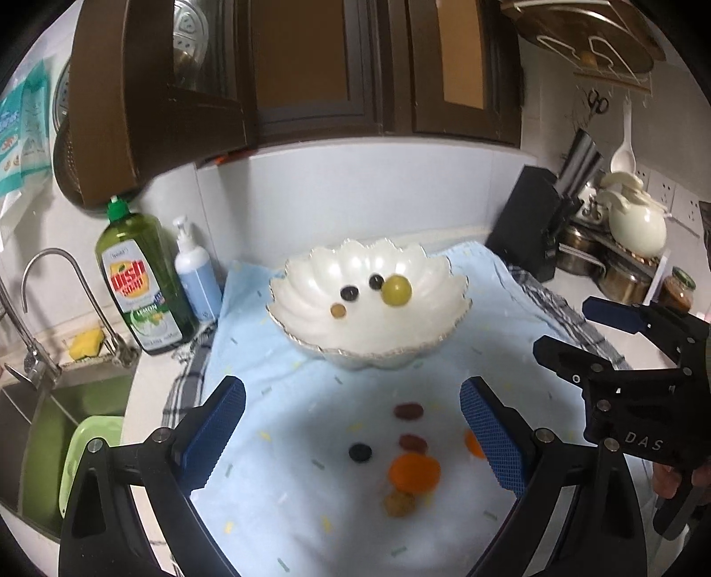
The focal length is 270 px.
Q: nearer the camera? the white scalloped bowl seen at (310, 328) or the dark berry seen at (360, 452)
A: The closer one is the dark berry.
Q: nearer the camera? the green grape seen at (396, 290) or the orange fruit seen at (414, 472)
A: The closer one is the orange fruit.
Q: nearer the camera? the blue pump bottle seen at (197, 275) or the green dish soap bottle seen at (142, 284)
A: The closer one is the green dish soap bottle.
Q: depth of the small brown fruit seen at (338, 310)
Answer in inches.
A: 16.2 inches from the camera.
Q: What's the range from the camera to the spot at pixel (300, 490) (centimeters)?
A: The camera is 21.5 centimeters from the spot at pixel (300, 490).
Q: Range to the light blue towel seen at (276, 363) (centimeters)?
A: 35.1 centimeters, roughly.
